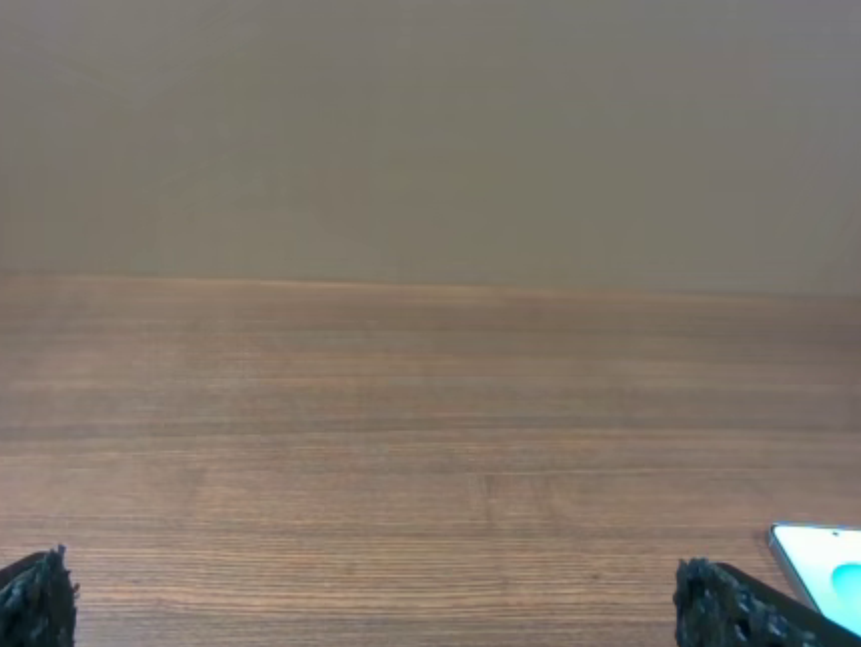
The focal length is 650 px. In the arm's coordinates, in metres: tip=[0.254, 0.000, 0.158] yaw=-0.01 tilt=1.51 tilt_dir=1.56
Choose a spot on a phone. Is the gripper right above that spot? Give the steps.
Phone: at (857, 571)
Spot straight below the gripper: below the image
Gap right in the image ≈ 0.243 m
Gap up in the image ≈ 0.164 m
Image right, in the arm's axes = (cos(yaw), sin(yaw)) = (cos(-0.01), sin(-0.01)) = (1.000, -0.010)
Image up, in the arm's axes = (-sin(yaw), cos(yaw)) = (0.010, 1.000)
Move = gap right × image right + gap up × image up = 0.243 × (1.000, -0.010) + 0.164 × (0.010, 1.000) = (0.245, 0.162) m
New position = tip + move = (0.254, 0.000) + (0.245, 0.162) = (0.499, 0.162) m
Length of the move = √(0.245² + 0.162²) = 0.294 m
Lined up (within 0.02 m)? 0.294 ≥ 0.02, so no
